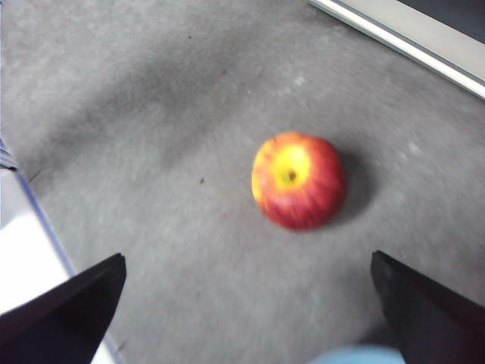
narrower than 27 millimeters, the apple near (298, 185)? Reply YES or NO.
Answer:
NO
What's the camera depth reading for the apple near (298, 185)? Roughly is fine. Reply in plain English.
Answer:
The distance from the camera to the apple near (298, 185) comes out to 235 millimeters.
